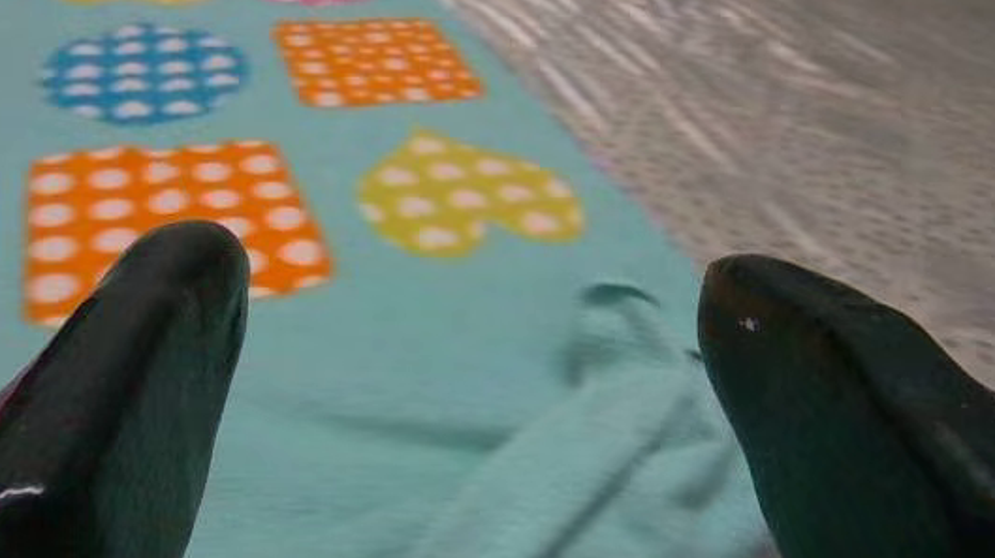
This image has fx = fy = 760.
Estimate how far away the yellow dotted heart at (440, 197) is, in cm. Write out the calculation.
Actual size ~ 12.6 cm
Edges: (365, 175), (574, 238)
Size in pixels = sqrt((574 - 365)**2 + (238 - 175)**2) = 218 px
Distance from the camera = focal length * actual size / size in pixels = 760 * 12.6 / 218 = 43.9 cm
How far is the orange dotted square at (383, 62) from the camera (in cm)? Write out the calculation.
Actual size ~ 13.7 cm
Edges: (287, 65), (464, 60)
Size in pixels = sqrt((464 - 287)**2 + (65 - 60)**2) = 177 px
Distance from the camera = focal length * actual size / size in pixels = 760 * 13.7 / 177 = 58.8 cm
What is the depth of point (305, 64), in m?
0.555
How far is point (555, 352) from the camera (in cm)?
34.7
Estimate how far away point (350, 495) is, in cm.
27.5
